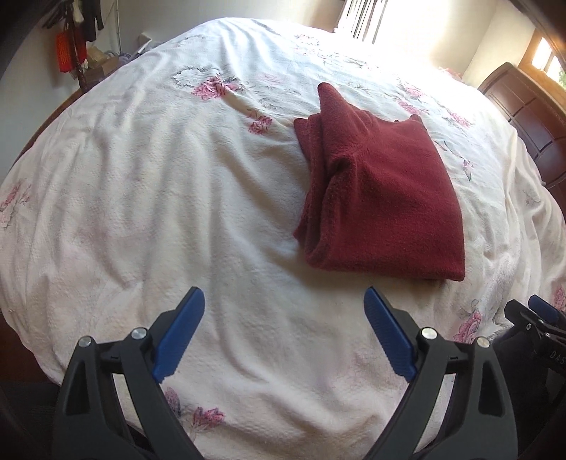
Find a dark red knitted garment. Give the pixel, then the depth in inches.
(381, 198), 8.0 inches
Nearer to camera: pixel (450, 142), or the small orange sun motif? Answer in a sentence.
I don't see any small orange sun motif in this image.
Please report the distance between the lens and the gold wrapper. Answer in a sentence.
This image doesn't seem to have a gold wrapper in it.
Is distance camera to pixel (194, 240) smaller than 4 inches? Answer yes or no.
no
